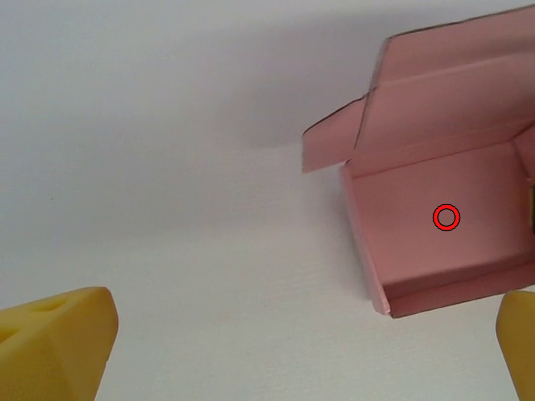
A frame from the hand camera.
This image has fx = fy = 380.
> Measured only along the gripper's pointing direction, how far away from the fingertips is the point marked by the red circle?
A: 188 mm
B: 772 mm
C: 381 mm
A: 188 mm
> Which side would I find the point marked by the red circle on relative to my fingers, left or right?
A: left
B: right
B: right
